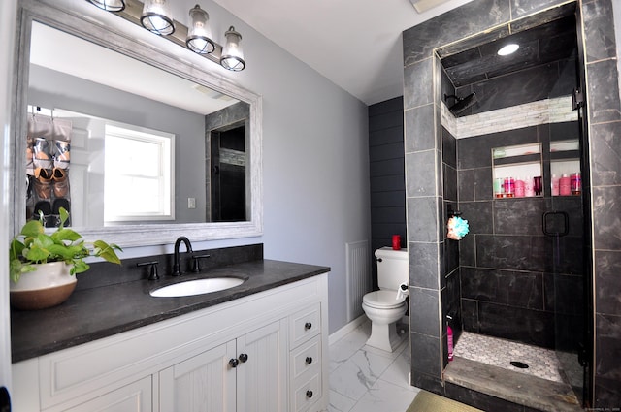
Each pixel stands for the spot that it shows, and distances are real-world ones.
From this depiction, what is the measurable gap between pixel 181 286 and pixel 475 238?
2.47 metres

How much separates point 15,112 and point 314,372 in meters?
1.75

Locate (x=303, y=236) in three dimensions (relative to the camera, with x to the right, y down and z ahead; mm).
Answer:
(-61, 253, 2270)

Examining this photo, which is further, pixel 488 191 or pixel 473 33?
pixel 488 191

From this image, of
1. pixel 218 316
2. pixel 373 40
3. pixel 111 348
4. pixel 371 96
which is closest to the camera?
pixel 111 348

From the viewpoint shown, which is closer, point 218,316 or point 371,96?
point 218,316

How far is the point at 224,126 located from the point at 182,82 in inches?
12.7

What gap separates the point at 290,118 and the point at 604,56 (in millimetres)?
1860

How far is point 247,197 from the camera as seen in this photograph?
182cm

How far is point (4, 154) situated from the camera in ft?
1.64

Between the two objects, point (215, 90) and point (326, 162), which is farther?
point (326, 162)

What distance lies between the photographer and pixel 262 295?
1.21 meters

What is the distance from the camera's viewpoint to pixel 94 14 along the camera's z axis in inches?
47.0

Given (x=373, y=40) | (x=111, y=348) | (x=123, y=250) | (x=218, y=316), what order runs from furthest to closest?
(x=373, y=40) > (x=123, y=250) > (x=218, y=316) > (x=111, y=348)

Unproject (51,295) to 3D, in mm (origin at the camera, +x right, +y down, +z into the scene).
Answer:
(-854, 295, 890)

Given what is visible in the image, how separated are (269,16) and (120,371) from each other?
2.05m

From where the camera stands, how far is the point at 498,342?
2305 mm

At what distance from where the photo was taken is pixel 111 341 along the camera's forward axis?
2.56 feet

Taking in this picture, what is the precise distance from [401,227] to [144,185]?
8.10 ft

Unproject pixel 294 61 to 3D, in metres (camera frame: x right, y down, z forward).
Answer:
(-0.13, -1.21, 2.25)

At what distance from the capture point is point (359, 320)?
114 inches

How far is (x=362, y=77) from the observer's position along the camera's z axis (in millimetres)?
2598

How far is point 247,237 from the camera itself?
182 centimetres
